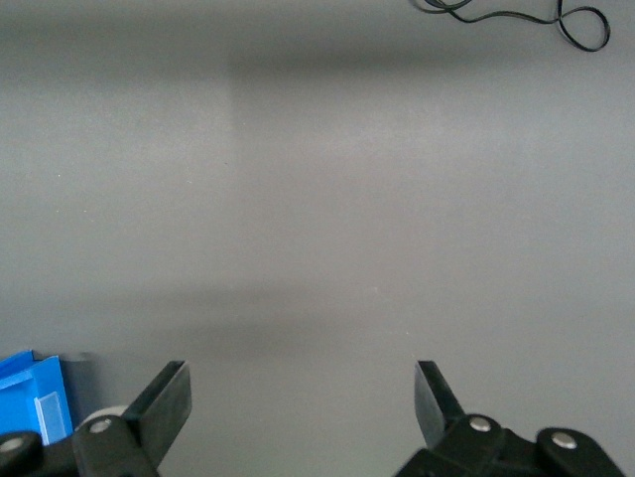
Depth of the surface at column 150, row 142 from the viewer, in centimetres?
55.6
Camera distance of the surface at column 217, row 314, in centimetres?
59.8
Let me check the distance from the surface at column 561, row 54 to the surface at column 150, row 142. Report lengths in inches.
23.1
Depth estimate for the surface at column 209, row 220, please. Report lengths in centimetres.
57.3
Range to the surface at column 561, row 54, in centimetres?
51.8
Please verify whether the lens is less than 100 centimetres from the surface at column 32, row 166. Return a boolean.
True
